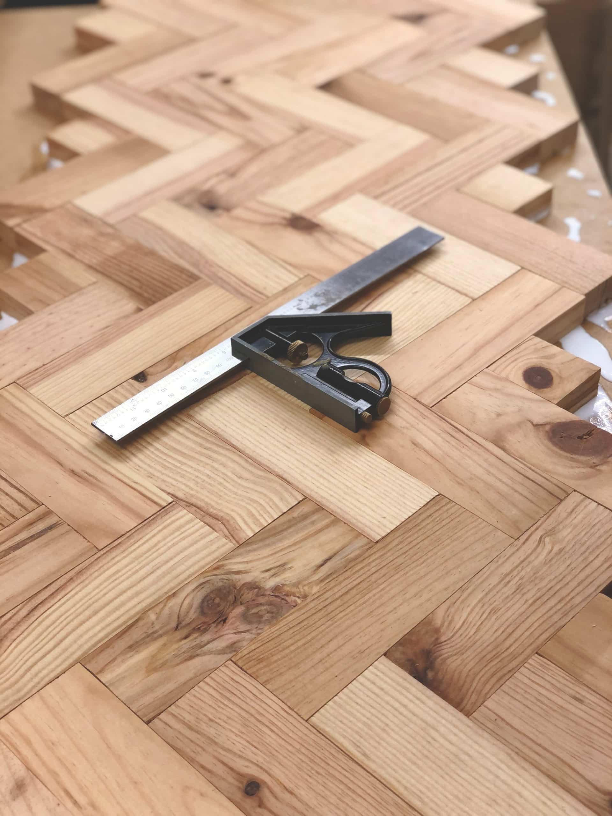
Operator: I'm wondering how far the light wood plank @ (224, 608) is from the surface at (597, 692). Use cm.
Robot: approximately 21.7 cm
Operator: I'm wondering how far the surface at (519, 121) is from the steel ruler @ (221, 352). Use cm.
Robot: approximately 40.2 cm
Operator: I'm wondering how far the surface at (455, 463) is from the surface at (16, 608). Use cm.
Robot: approximately 28.5 cm
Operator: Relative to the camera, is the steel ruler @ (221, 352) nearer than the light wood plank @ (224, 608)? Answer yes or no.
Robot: no
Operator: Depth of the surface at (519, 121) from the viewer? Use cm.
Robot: approximately 116.7 cm
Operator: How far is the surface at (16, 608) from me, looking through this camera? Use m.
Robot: approximately 0.788 m
